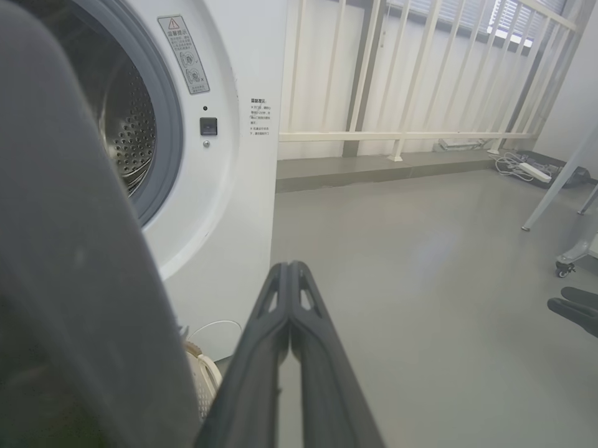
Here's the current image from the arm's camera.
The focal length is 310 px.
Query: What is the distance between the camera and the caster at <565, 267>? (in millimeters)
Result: It's 1008 mm away.
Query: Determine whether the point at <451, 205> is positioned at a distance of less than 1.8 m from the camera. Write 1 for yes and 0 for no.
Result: 1
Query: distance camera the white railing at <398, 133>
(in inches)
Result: 61.7 in.
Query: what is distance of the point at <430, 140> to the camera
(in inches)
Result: Its depth is about 68.0 in.
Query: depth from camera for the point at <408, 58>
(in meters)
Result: Looks like 1.369 m.
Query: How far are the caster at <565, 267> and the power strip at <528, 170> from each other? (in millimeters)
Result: 999 mm or so.
